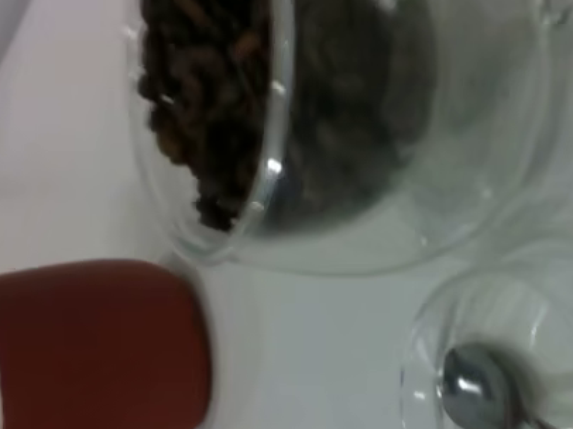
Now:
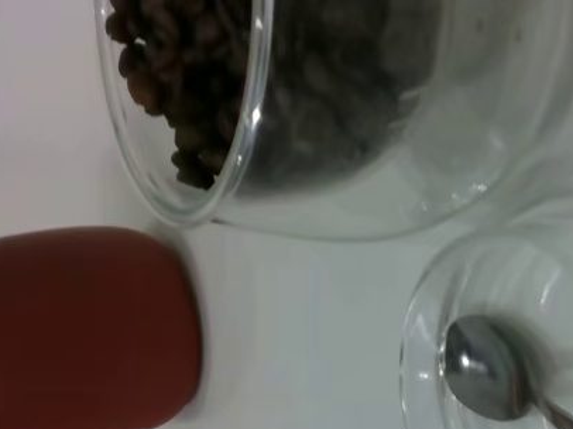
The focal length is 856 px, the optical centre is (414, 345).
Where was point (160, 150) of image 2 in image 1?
[182, 195]
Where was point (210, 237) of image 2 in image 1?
[223, 271]
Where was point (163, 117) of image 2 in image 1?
[186, 167]
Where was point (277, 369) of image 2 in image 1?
[284, 393]
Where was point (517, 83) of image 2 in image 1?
[505, 135]
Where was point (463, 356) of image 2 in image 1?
[460, 380]
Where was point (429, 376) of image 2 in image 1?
[427, 398]
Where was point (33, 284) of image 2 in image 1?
[53, 314]
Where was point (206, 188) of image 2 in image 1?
[225, 230]
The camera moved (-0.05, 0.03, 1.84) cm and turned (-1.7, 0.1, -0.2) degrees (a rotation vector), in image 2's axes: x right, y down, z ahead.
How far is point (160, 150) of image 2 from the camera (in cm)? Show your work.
In image 1: (182, 195)
Lens distortion: small
With the camera's turn undone = (182, 195) rotated by (1.7, -0.1, 0.2) degrees = (180, 168)
Parallax in x = 180 - 160 = 20 px
Pixels from centre = 180 - 414 = -234 px
Depth = (focal length * move right - pixels from centre * move ahead) / parallax = (856 * (-0.05) - (-234) * 1.84) / 20 = (-42.8 - (-430.56)) / 20 = 387.76 / 20 = 19.4 cm
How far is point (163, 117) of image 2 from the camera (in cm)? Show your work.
In image 1: (186, 167)
Lens distortion: small
With the camera's turn undone = (186, 167) rotated by (1.7, -0.1, 0.2) degrees = (184, 139)
Parallax in y = 139 - 117 = 22 px
Pixels from centre = 139 - 345 = -206 px
Depth = (focal length * move down - pixels from centre * move ahead) / parallax = (856 * 0.03 - (-206) * 1.84) / 22 = (25.68 - (-379.04)) / 22 = 404.72 / 22 = 18.4 cm
